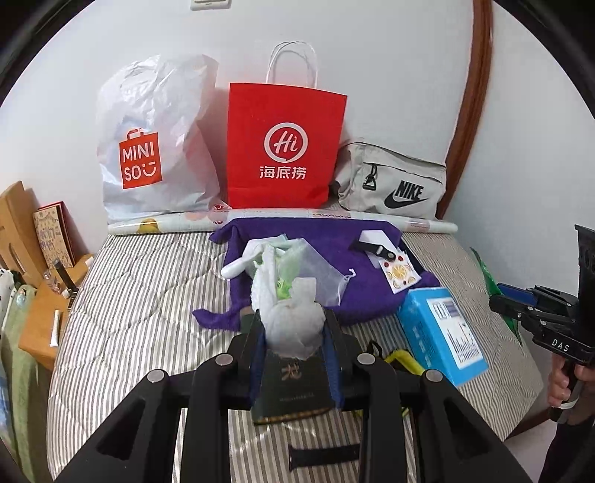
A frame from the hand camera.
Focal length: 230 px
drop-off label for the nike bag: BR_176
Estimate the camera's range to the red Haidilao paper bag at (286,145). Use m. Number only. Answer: 0.408
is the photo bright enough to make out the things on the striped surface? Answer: yes, the scene is well lit and the items are easy to make out.
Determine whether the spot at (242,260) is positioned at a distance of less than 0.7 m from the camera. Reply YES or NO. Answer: YES
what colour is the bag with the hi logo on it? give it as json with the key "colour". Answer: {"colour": "red"}
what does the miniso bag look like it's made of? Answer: it looks like thin plastic.
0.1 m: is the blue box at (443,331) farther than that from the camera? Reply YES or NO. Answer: YES
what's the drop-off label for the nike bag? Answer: it's BR_176
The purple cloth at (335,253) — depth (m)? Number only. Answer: 0.417
